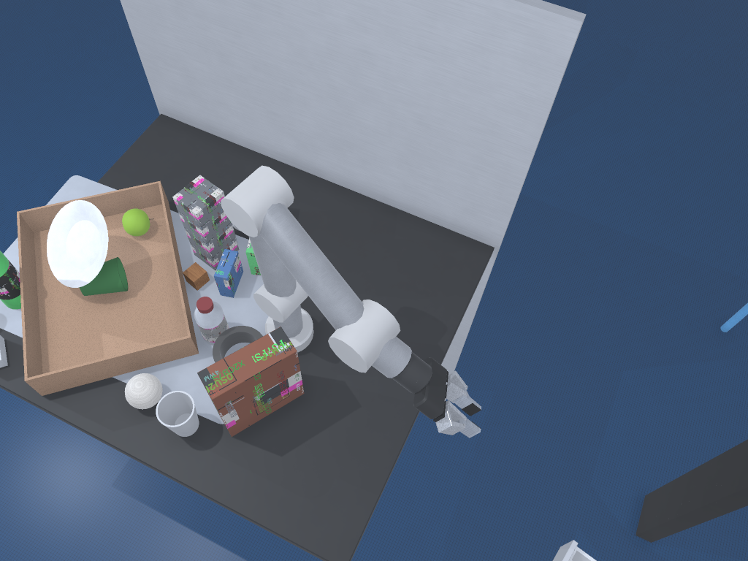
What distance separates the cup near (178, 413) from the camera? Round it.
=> 1.2m
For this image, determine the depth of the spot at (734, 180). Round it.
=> 2.7m
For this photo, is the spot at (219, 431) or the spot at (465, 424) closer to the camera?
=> the spot at (465, 424)
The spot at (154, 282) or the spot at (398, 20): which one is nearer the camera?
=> the spot at (398, 20)
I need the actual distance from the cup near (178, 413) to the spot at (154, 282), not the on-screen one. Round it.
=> 0.3m
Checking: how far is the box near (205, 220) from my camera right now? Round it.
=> 1.2m
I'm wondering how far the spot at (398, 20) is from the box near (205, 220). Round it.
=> 0.5m
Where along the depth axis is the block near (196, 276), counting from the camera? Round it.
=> 1.3m
